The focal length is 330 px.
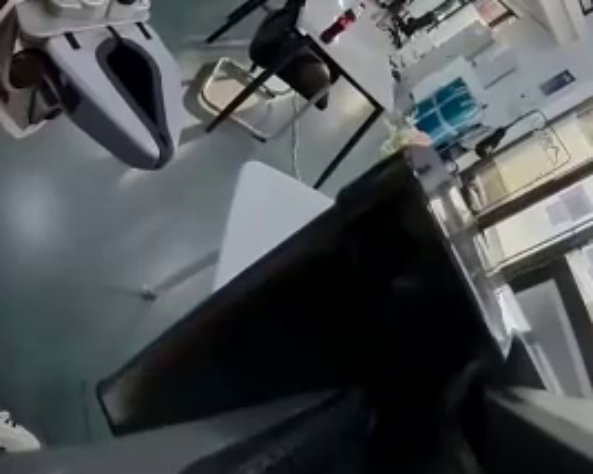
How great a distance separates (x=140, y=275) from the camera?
128.6 centimetres

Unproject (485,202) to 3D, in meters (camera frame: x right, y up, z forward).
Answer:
(2.425, 0.453, 3.867)

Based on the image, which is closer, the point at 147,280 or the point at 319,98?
the point at 147,280

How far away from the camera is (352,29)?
5.740ft

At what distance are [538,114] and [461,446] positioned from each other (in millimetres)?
4694

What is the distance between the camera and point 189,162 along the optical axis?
163.5 centimetres

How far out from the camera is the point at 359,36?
179.5cm

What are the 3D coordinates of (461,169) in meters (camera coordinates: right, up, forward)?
(2.328, 1.000, 4.373)

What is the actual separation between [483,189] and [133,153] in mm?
4609

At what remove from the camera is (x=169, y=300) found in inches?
51.51

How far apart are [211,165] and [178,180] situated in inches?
8.66

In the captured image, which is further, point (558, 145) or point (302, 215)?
point (558, 145)

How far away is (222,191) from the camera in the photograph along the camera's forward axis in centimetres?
169.5

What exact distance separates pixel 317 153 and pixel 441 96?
2.329 metres

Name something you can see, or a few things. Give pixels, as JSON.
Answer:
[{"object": "door", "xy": [333, 306]}]

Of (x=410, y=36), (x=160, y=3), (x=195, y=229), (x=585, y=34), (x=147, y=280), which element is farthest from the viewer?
(x=410, y=36)

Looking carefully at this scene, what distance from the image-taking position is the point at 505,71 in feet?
13.092

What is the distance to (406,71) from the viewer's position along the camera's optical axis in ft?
17.393
